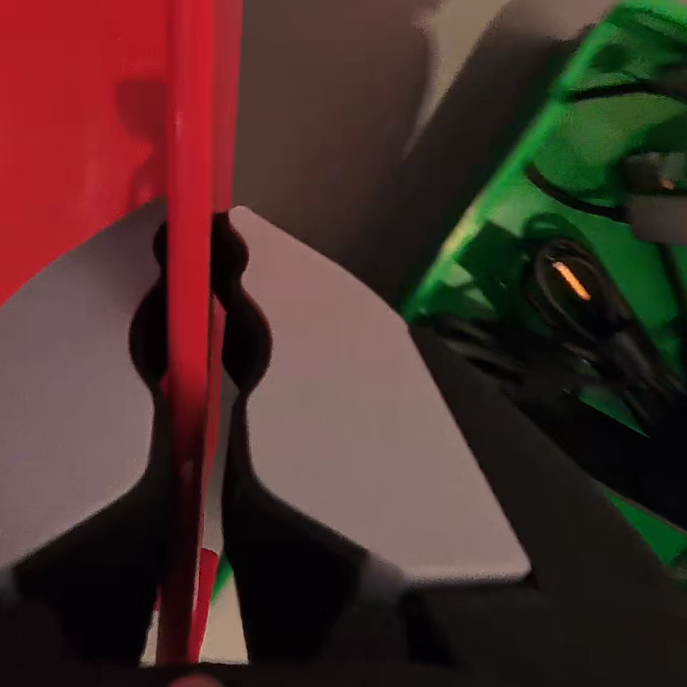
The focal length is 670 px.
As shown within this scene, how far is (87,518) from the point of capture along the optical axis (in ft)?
0.222

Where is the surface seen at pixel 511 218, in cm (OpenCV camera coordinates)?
(7.2, -6.0, 32.3)

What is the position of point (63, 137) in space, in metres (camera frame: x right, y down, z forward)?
(-0.073, -0.053, 0.157)

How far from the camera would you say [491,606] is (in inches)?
2.74

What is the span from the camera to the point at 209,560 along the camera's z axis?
0.695 ft

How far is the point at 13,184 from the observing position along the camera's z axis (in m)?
0.164

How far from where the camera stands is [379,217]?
1.071ft

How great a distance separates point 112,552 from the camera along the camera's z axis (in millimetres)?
70

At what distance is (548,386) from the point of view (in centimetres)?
26.6

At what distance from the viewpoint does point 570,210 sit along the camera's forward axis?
12.61 inches

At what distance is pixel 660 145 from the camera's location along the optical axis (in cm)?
30.6
